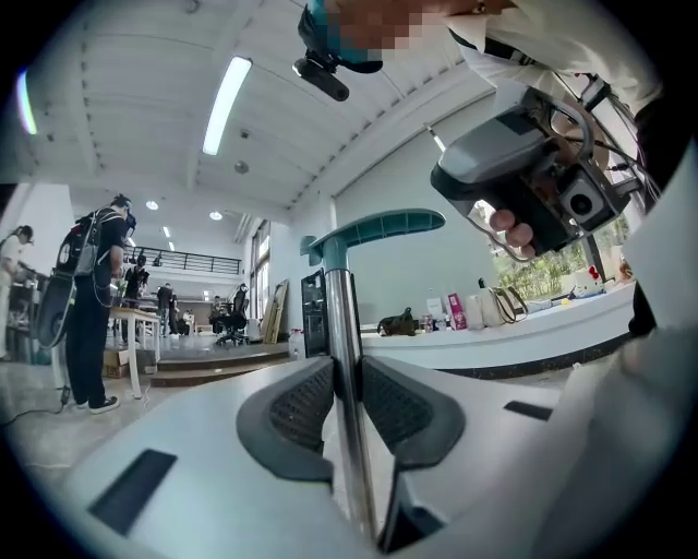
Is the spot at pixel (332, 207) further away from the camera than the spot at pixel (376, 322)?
Yes
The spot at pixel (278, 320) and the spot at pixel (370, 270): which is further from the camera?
The spot at pixel (278, 320)
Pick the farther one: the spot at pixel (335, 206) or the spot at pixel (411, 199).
The spot at pixel (335, 206)
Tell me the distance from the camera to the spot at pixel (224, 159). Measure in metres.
Around 1.71 m
